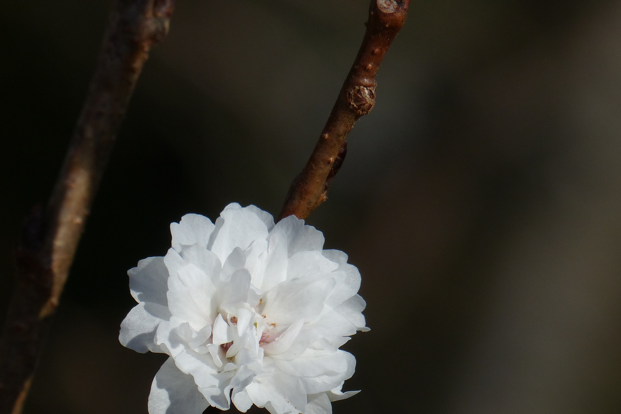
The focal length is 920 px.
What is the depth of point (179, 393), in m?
0.124
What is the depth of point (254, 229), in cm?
13.0
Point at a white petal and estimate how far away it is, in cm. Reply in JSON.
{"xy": [316, 364], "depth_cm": 12.7}
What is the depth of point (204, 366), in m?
0.124
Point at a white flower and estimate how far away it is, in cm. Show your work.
Position in the image: (247, 319)
Edges: (133, 296), (367, 329)
Size in pixels = √((367 − 133)² + (329 − 296)²) = 236 px
True size ≈ 3.3 cm
Depth = focal length × true size ÷ size in pixels = 920 × 3.3 ÷ 236 = 12.9 cm
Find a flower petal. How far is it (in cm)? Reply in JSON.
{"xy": [175, 399], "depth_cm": 12.2}
